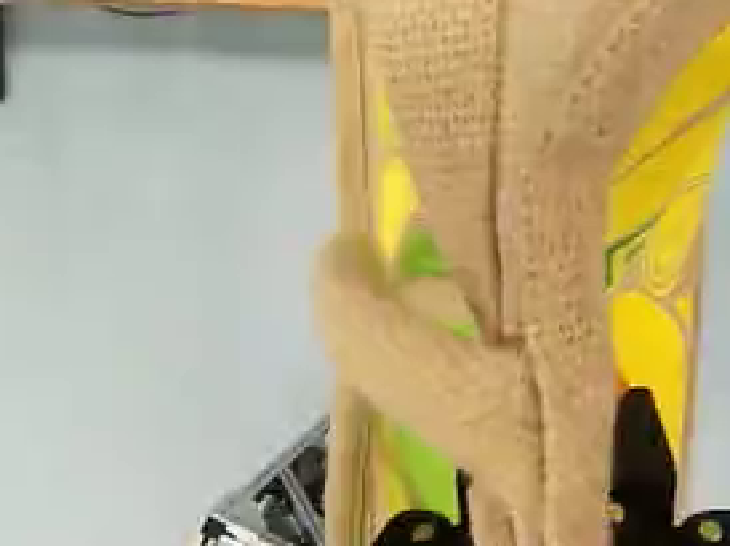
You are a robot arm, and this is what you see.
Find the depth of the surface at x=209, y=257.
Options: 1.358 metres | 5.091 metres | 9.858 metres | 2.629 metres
1.358 metres
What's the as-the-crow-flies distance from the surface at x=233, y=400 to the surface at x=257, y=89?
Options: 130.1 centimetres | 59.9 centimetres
59.9 centimetres
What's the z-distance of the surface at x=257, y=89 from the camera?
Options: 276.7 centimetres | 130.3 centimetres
130.3 centimetres
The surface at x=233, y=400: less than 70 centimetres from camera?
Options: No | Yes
No
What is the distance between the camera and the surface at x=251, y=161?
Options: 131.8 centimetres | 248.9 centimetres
131.8 centimetres
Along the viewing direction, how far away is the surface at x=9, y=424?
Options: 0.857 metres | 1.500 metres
1.500 metres
